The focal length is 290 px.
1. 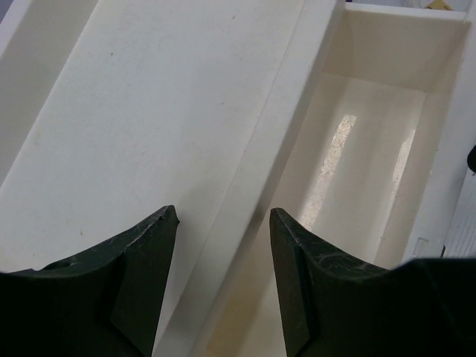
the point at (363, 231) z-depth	0.20 m.
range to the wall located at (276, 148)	0.14 m.
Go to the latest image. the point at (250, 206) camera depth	0.14 m.
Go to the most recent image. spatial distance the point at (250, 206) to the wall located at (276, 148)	0.03 m.
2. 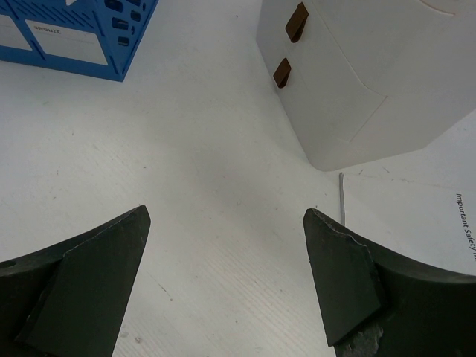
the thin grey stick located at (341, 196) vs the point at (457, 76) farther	The thin grey stick located at (341, 196).
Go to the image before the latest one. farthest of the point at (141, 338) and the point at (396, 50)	The point at (396, 50).
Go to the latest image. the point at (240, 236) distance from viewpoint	0.34 m.
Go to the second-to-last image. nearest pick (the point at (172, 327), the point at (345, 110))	The point at (172, 327).
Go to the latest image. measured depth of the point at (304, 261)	0.34 m.
